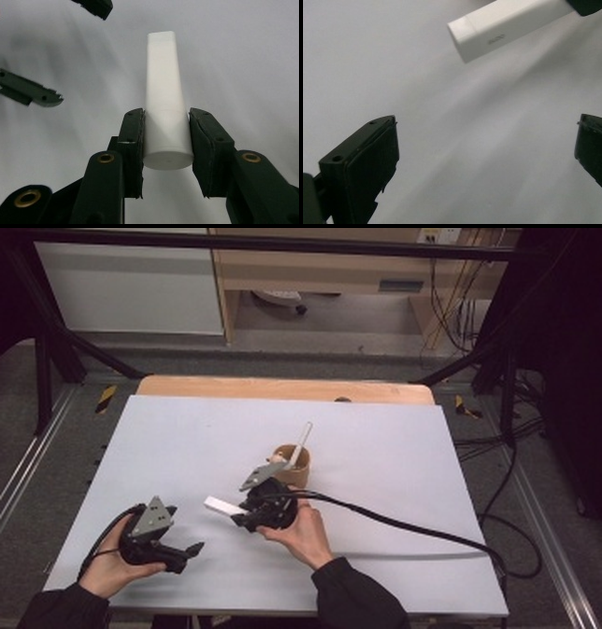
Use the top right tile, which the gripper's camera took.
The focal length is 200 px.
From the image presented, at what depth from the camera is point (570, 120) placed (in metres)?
0.135

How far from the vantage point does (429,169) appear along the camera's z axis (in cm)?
13.3

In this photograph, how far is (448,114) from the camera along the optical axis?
0.153 metres

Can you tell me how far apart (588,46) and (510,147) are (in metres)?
0.118

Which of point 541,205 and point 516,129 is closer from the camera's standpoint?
point 541,205

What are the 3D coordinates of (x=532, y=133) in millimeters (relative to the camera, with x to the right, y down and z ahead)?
(55, 14, 135)

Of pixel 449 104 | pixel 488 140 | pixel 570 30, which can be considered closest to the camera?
pixel 488 140

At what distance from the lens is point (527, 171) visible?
4.83 inches

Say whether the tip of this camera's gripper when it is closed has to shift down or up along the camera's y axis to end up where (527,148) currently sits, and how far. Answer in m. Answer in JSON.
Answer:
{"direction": "down", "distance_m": 0.018}

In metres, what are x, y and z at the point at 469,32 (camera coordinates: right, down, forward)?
(0.009, -0.042, 0.105)

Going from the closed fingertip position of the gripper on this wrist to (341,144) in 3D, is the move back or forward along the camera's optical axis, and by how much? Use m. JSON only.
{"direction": "back", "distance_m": 0.043}

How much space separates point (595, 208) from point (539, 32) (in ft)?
0.492

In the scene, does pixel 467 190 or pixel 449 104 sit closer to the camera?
pixel 467 190

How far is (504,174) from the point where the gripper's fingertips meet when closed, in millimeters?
38

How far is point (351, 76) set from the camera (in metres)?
0.188

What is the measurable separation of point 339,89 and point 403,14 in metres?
0.109

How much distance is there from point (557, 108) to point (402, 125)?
0.114 meters

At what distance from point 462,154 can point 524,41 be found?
0.391 feet

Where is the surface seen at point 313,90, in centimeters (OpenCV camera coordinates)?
(-12.3, -2.0, 18.6)

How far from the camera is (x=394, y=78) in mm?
179

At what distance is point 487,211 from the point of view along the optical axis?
115mm

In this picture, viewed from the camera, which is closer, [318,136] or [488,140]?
[488,140]

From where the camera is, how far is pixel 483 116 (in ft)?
0.483

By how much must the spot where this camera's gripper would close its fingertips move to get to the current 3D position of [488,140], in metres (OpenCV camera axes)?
(0.007, 0.013, 0.026)

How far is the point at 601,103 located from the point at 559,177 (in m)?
0.066

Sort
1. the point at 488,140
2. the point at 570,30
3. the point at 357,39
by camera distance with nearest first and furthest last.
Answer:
the point at 488,140 < the point at 570,30 < the point at 357,39

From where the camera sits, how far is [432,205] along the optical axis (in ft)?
0.399
